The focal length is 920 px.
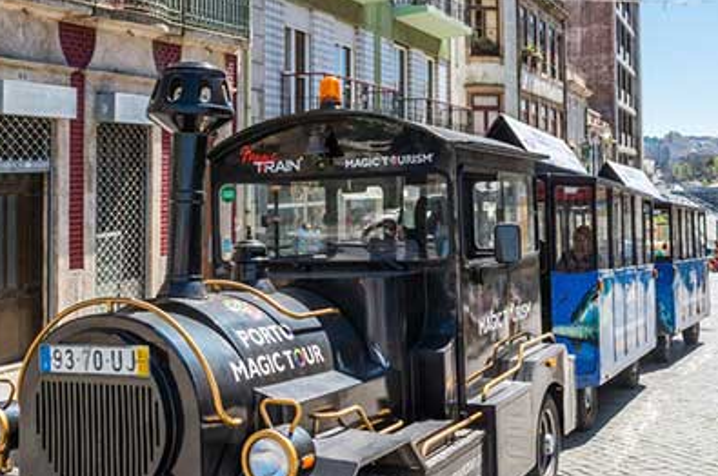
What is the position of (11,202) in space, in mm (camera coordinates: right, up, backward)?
(-4880, 499, -12784)

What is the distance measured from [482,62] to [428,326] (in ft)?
93.7

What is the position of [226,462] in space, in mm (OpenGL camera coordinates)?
(-596, -1009, -4078)

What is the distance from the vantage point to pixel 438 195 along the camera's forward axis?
226 inches

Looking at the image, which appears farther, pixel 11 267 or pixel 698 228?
pixel 698 228

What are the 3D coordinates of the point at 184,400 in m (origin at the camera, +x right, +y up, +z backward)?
(-0.76, -0.70, -3.93)

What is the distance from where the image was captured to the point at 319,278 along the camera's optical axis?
18.2 feet

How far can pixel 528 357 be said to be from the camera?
6941 mm

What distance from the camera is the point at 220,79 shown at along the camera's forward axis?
15.9ft

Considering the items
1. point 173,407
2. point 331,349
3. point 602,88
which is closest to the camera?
point 173,407

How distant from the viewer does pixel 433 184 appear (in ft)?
18.8

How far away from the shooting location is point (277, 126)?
6041 millimetres

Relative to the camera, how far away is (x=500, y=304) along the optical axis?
6542 millimetres

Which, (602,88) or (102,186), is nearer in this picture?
(102,186)

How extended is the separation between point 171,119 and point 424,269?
6.03ft

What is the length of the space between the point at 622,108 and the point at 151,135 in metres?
48.8

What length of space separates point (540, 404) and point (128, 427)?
373cm

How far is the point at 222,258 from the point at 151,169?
9275mm

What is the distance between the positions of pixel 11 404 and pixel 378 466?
6.45ft

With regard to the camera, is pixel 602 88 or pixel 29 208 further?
pixel 602 88

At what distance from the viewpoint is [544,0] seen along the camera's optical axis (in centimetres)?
3701

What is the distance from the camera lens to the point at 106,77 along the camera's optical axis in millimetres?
13933

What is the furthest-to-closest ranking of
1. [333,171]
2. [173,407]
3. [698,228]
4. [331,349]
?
[698,228] → [333,171] → [331,349] → [173,407]
